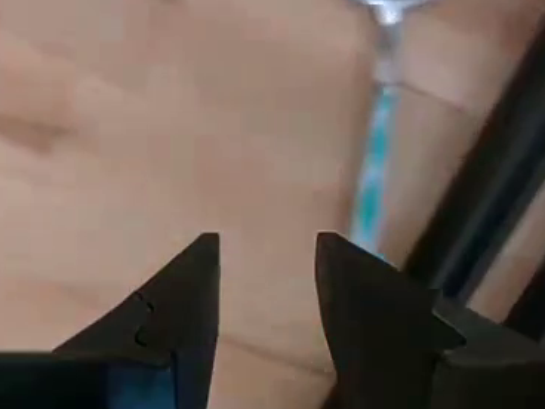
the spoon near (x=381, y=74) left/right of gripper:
Right
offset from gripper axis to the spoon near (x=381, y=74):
Right: 0.051 m; up: 0.024 m
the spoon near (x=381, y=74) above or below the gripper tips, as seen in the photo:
Above
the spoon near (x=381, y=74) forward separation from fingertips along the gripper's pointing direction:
0.089 m
